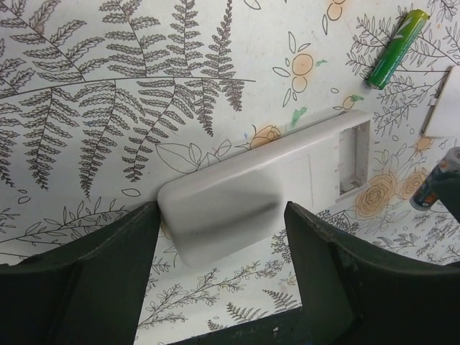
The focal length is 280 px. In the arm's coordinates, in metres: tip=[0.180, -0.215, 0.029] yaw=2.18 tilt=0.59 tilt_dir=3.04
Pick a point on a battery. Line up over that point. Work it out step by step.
Battery: pixel (414, 21)
Where the gripper would land: (221, 209)
Offset right in the picture: about 0.112 m
Offset up in the picture: about 0.091 m
Picture right, in the arm's axes = (cos(yaw), sin(yaw)) = (cos(2.18), sin(2.18)) = (-0.572, 0.820)
Picture up, in the arm's axes = (-sin(yaw), cos(yaw)) = (-0.820, -0.572)
Move = offset right * picture right + offset up * picture up = 0.112 * (-0.572, 0.820) + 0.091 * (-0.820, -0.572) = (-0.139, 0.040) m
New position = tip + move = (0.180, -0.215) + (-0.139, 0.040) = (0.041, -0.175) m
Length of the move = sqrt((-0.139)^2 + 0.040^2) = 0.145 m
Already lined up (within 0.02 m)? 0.145 >= 0.02, so no
